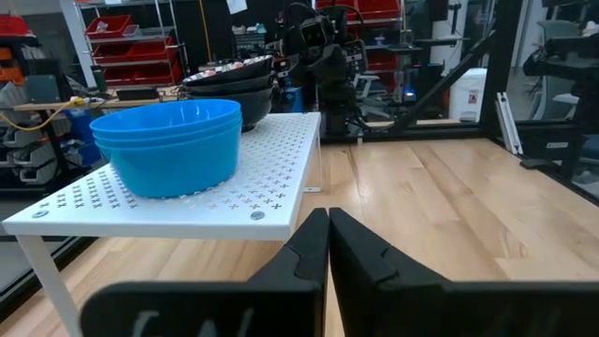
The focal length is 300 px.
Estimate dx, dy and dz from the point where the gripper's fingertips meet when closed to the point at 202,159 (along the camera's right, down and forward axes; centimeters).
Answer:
(-8.7, -2.8, 12.5)

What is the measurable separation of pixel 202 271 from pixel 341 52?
0.42m

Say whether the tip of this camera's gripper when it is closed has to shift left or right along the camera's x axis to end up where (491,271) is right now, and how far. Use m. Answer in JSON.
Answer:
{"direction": "right", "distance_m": 0.199}

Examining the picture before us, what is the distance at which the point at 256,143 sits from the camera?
354 mm

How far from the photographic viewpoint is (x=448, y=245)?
14.77 inches

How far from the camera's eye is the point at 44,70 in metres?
1.99

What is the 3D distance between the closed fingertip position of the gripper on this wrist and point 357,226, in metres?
0.02

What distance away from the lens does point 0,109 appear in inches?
73.93

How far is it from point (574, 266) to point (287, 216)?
342 millimetres

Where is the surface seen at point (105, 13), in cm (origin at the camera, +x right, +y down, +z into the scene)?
(-216.7, -174.0, 329.9)

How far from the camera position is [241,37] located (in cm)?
364.7

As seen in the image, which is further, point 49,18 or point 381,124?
point 49,18

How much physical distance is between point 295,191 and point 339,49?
1.295ft

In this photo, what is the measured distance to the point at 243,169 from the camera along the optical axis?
0.936 feet

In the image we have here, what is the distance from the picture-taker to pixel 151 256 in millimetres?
404

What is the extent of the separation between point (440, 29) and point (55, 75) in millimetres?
3566

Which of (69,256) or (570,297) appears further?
(69,256)

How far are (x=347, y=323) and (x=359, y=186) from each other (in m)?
0.46

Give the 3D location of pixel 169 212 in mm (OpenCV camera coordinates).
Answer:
(-96, 30, 219)

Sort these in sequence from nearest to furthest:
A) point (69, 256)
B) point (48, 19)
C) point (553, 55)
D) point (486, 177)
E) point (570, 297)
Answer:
point (570, 297)
point (69, 256)
point (486, 177)
point (553, 55)
point (48, 19)

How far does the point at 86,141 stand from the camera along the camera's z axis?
2.41m

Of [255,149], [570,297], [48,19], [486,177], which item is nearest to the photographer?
[570,297]

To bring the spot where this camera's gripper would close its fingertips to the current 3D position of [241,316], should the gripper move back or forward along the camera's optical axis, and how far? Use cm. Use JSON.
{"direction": "back", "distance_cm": 7.4}

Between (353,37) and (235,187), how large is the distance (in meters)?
0.42

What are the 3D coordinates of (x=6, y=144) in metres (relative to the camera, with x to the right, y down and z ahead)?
(-1.926, -0.175, 1.953)

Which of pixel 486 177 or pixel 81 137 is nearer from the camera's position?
pixel 486 177

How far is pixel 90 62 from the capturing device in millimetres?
3229
